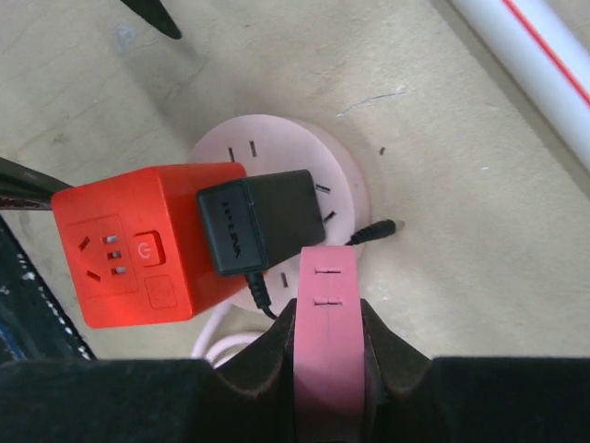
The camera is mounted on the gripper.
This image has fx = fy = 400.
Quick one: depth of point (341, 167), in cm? ~18.2 cm.
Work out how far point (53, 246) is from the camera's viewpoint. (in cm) ~31.2 cm.
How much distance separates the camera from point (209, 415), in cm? ~3.6 cm.
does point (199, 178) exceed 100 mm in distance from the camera Yes.
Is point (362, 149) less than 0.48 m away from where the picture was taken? Yes.
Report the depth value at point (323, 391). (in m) ~0.085 m.
